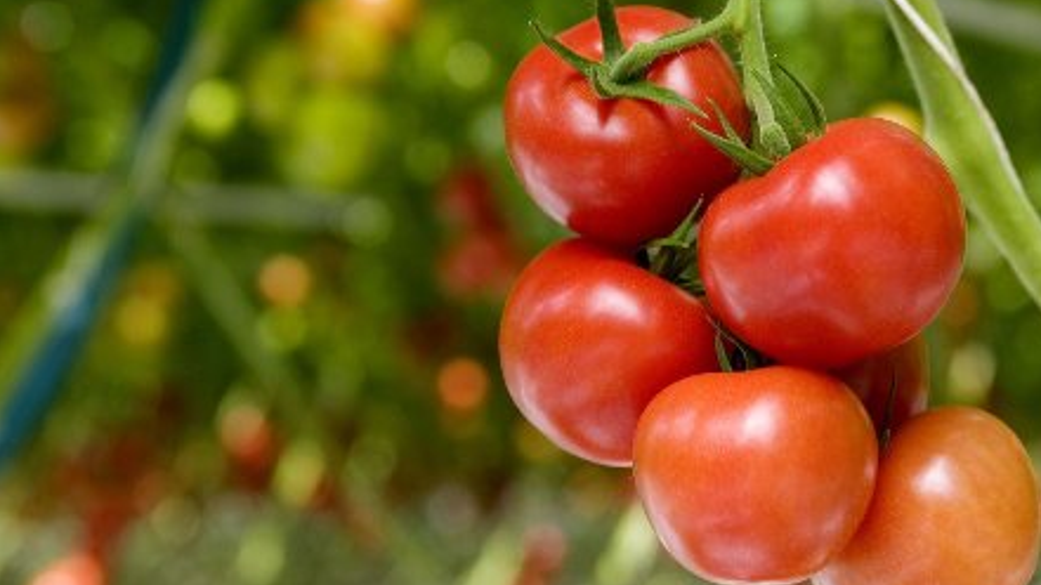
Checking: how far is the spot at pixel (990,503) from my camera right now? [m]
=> 0.637 m
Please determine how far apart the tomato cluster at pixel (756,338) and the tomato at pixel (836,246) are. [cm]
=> 4.6 cm
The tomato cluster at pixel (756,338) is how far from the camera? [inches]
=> 25.1 in
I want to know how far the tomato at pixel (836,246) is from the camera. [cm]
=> 60.4 cm
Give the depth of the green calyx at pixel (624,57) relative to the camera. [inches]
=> 24.4 in
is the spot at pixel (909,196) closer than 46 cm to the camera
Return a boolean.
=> False
